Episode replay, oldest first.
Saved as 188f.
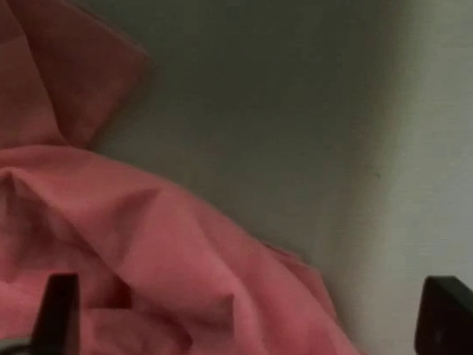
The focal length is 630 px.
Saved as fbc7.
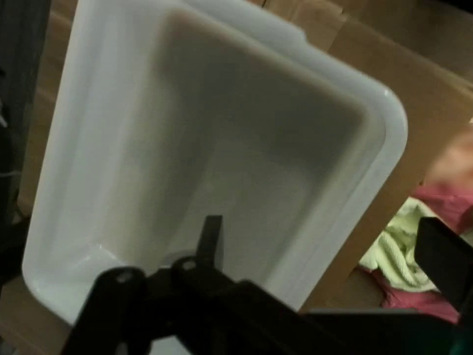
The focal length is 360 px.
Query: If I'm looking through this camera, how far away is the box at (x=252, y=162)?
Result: Approx. 37.9cm.
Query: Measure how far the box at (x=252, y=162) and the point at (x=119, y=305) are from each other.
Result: Approx. 29.1cm.
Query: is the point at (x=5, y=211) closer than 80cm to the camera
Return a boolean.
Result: False
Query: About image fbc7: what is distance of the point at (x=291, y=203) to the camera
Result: Approx. 37.5cm.
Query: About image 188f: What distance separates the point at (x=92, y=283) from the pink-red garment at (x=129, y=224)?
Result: Approx. 3.8cm.
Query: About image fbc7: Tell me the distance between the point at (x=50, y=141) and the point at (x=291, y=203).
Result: Approx. 23.9cm.
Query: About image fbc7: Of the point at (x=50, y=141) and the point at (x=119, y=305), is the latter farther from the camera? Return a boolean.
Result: False
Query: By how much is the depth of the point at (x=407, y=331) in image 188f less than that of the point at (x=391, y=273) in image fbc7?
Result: 32.4cm.
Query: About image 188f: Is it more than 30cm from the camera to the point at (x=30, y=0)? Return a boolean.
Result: False
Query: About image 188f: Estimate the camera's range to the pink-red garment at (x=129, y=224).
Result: Approx. 21.7cm.
